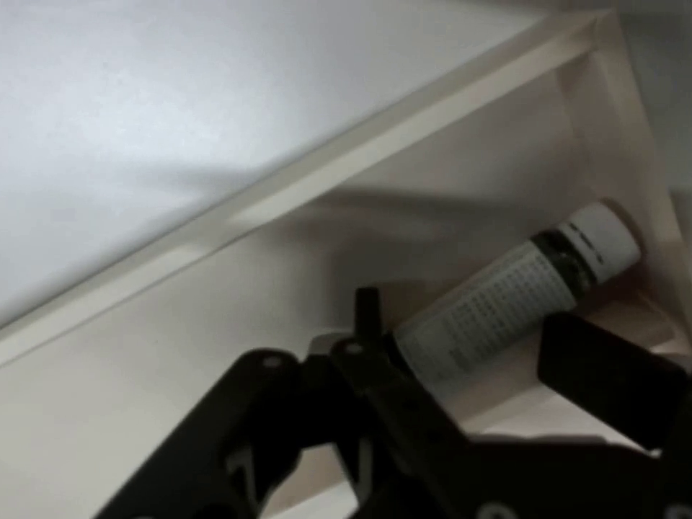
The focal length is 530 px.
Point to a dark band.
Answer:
(564, 259)

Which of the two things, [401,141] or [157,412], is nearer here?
[401,141]

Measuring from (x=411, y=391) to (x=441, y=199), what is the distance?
0.07 meters

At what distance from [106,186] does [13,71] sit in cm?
3.4

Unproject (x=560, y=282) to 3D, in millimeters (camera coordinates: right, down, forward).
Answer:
(62, 7, 151)

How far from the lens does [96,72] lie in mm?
138

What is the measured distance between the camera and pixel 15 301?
0.533 feet

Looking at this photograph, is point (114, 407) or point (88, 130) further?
point (114, 407)

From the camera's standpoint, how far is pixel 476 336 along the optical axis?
0.15 metres

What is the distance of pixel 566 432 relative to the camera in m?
0.20

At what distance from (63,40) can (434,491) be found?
0.13m

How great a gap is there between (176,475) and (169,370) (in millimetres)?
93

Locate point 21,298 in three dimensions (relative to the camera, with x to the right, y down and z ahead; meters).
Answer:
(-0.097, 0.012, 0.162)

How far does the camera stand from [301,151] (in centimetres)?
15.0

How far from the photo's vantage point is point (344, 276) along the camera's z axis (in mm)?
164

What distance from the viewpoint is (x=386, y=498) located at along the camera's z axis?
8.3 centimetres

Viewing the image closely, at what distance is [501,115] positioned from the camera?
5.74 inches
